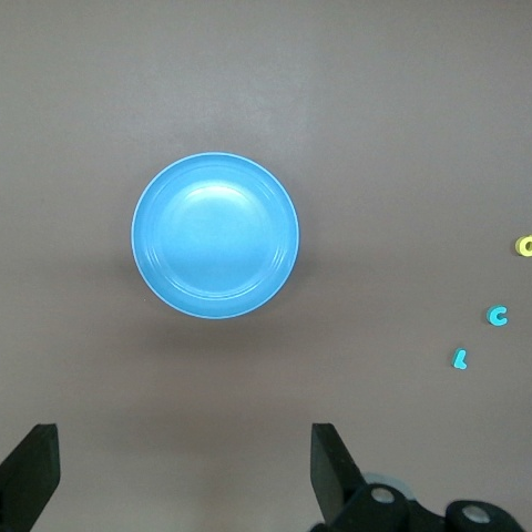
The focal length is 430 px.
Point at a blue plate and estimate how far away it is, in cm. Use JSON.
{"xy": [215, 222], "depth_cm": 52.1}
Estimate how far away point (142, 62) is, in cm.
49.1
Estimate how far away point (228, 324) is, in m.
0.554
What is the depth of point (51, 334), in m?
0.562
